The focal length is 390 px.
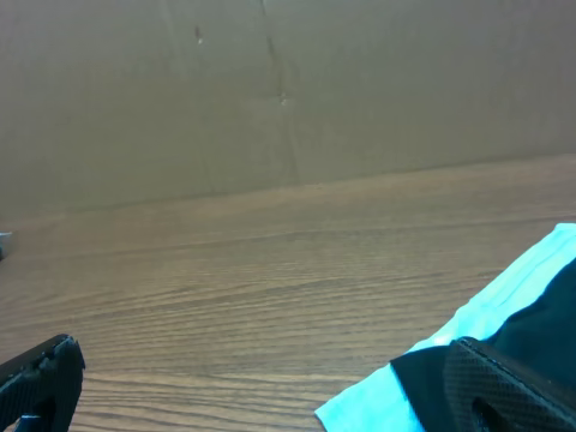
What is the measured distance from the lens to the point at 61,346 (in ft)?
0.274

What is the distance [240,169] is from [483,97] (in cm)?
36.6

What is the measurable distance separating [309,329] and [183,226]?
301 millimetres

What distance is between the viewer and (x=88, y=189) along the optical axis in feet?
2.248

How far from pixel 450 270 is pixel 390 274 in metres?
0.056

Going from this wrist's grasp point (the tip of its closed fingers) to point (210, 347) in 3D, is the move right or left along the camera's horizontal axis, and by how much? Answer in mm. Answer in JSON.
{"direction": "left", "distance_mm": 65}

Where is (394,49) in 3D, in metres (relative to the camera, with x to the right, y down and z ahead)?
(0.142, -0.223, 0.530)

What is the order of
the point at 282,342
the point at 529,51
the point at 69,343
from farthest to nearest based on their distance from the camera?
the point at 529,51
the point at 282,342
the point at 69,343

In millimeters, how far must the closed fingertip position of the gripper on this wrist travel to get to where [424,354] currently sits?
242

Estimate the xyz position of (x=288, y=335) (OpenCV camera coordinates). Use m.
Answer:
(0.000, 0.107, 0.350)

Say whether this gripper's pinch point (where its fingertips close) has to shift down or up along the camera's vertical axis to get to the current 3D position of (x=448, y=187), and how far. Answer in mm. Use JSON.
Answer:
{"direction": "up", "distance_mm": 73}

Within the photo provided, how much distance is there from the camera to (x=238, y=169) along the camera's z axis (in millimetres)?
636

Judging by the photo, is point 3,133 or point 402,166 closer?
point 402,166

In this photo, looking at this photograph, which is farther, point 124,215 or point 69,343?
point 124,215

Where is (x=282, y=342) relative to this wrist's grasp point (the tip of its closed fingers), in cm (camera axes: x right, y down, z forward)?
(0.1, 7.7, 24.9)

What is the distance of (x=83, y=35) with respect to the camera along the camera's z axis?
0.557 meters

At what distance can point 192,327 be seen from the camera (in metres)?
0.380

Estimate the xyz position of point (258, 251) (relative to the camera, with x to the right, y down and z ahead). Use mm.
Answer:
(-37, 44, 482)

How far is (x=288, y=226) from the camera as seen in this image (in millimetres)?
524

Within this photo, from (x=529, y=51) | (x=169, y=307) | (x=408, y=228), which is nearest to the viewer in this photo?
(x=169, y=307)

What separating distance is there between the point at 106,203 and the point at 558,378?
682 mm

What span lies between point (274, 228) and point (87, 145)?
373mm

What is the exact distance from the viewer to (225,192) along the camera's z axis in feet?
2.165

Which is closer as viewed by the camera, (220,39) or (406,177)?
(220,39)

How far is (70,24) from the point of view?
21.70 inches

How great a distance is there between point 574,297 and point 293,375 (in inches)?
8.90

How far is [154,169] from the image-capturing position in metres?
0.653
